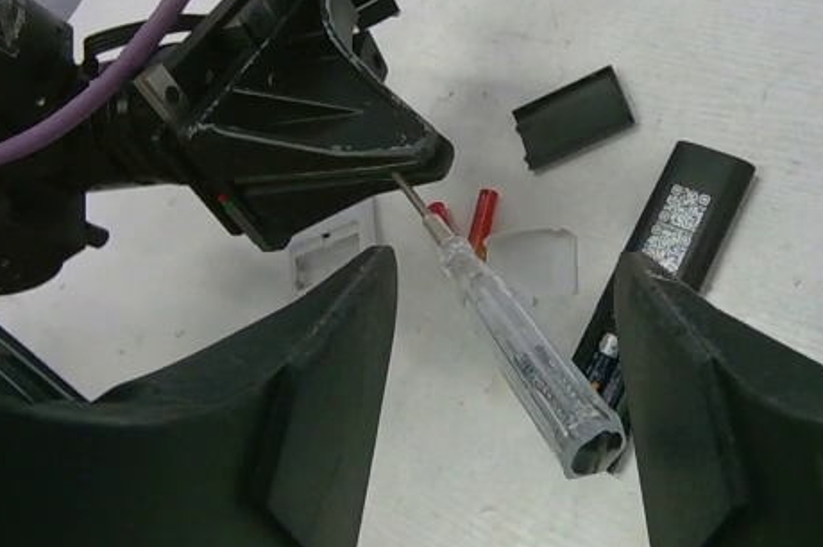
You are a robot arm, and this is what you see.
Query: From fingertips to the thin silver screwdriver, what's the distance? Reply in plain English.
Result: That's about 38 mm.
